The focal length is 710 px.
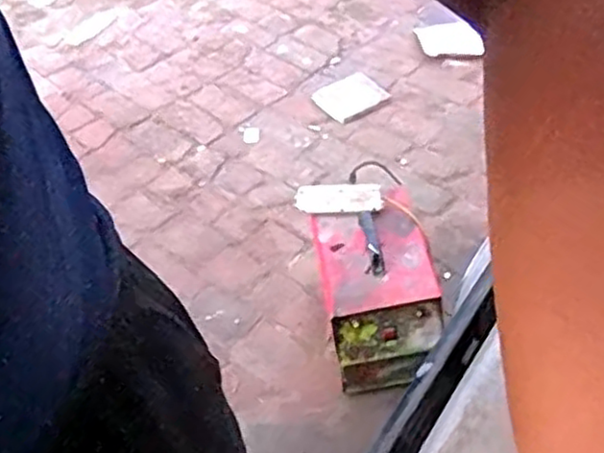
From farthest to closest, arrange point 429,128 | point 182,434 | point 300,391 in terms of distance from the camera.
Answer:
1. point 429,128
2. point 300,391
3. point 182,434

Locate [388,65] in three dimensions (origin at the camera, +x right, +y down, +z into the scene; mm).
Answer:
(282, -525, 2325)

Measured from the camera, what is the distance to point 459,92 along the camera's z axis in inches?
85.31

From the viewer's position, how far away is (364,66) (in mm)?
2334

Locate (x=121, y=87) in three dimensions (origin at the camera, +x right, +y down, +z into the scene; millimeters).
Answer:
(-598, -460, 2389)

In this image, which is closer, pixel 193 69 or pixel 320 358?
pixel 320 358

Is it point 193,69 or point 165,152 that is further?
point 193,69

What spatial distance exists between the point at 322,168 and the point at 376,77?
18.20 inches

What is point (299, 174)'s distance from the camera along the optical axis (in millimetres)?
2011

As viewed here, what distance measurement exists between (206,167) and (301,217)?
0.360 meters

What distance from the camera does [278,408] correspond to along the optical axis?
58.74 inches

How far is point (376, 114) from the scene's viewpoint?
218.7cm

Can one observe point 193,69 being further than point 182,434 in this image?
Yes

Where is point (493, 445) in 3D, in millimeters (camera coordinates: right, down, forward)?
(57, 66, 212)

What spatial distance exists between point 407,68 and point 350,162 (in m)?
0.477

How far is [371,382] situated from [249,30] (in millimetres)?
1537

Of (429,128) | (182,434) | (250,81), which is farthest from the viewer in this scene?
(250,81)

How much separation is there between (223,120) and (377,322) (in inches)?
41.60

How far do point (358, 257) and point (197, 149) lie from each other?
86.8 centimetres

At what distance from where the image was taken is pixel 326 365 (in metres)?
1.552

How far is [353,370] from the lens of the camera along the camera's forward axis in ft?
4.528

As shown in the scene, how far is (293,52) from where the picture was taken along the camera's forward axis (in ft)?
7.944

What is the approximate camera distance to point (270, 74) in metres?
2.343
